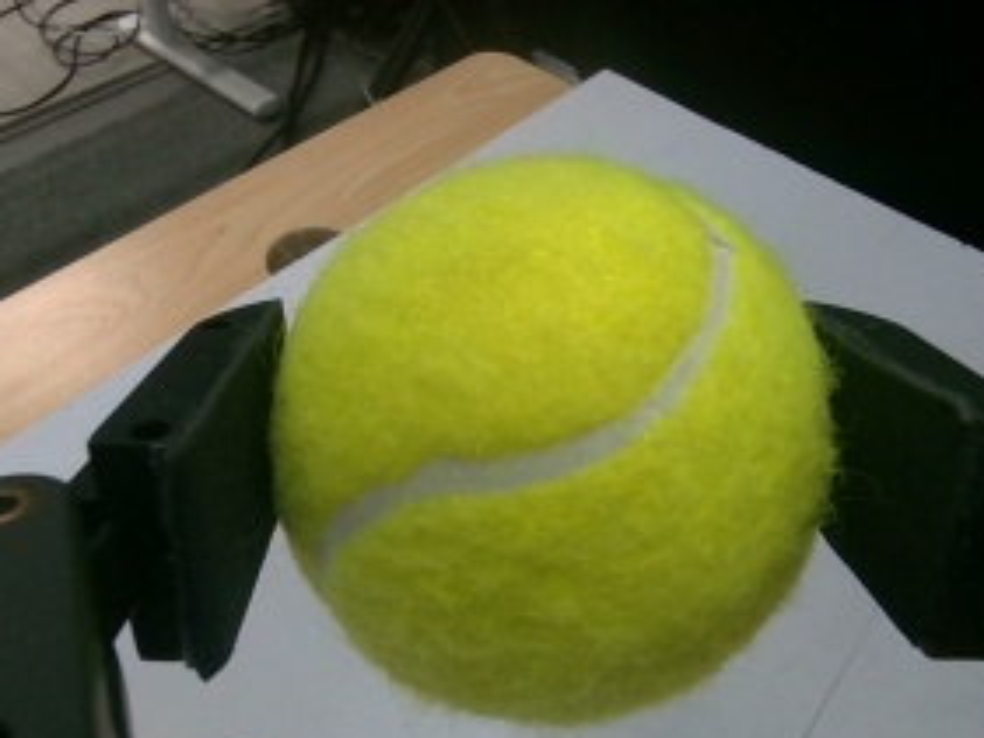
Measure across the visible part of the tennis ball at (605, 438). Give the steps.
Actual size ≈ 6.6 cm
Opposite edges: (274, 438), (828, 438)
Size in pixels = 828 - 274 = 554 px
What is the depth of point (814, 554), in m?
0.300
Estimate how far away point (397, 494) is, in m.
0.081
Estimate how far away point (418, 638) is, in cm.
8.3
